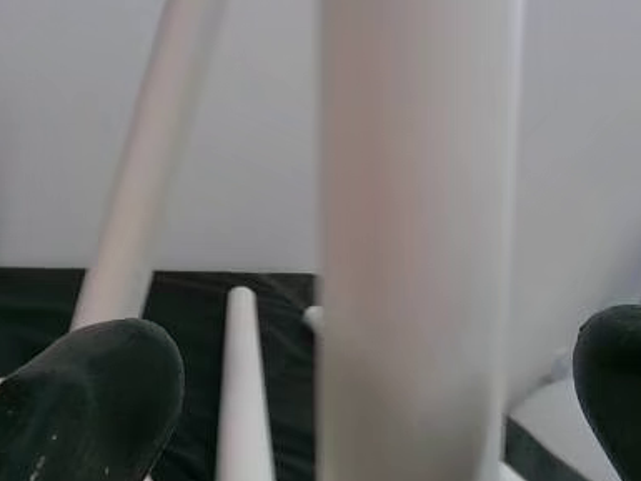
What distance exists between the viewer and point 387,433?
0.102m

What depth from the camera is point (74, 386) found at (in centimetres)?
7.0

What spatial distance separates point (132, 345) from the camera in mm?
89

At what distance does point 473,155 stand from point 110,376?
6.3 cm

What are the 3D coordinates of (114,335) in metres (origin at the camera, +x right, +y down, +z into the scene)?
(-0.027, 0.013, 0.089)

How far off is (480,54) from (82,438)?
8.0cm

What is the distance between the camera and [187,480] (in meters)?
0.393

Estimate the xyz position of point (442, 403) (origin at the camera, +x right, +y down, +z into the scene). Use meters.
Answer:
(0.019, 0.025, 0.102)

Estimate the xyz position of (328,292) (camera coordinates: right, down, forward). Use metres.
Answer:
(0.001, 0.009, 0.111)

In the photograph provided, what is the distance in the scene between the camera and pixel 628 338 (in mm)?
88

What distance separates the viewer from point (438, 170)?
0.347 feet

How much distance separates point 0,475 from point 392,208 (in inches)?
2.65

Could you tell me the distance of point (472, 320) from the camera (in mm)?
104

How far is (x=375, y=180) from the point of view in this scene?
108mm

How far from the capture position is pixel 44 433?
63 mm

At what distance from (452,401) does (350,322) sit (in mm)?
20
